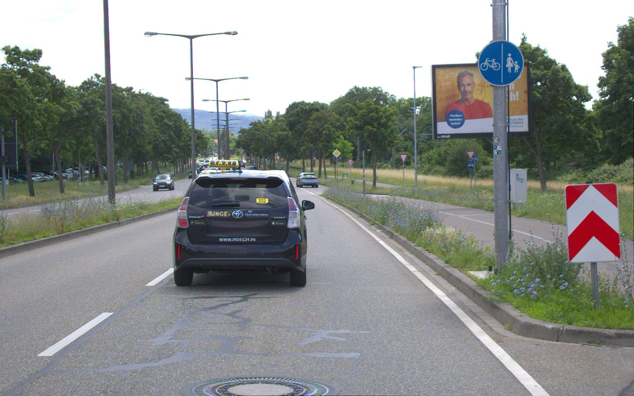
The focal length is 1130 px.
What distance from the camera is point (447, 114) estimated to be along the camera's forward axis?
4281 cm

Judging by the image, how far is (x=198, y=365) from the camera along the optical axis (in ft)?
29.7

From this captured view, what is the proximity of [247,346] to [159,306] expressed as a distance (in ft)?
10.8

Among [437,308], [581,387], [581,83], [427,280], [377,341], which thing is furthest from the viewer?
[581,83]

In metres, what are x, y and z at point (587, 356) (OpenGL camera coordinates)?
(2.34, -1.38, -9.70)

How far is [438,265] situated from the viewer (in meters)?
18.7

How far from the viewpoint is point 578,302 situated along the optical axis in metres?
11.2

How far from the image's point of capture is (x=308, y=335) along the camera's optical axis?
35.7 ft

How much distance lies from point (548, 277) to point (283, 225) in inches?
127

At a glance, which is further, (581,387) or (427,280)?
(427,280)

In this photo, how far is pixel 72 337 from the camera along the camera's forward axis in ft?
34.5

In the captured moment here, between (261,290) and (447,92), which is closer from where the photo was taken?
(261,290)

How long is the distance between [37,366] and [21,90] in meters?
63.2

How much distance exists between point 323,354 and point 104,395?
7.79 feet

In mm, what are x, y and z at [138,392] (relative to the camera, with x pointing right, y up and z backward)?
(-1252, -1400, -8022)

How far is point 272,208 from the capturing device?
1369cm

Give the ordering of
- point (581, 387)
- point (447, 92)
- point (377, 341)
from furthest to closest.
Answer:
point (447, 92) → point (377, 341) → point (581, 387)

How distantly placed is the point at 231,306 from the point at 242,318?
3.68ft

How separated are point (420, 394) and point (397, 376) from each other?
0.58m

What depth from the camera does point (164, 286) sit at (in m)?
15.4

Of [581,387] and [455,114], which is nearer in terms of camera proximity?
[581,387]

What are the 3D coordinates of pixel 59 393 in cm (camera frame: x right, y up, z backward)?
(-179, -139, -792)

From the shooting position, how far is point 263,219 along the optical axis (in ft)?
44.4
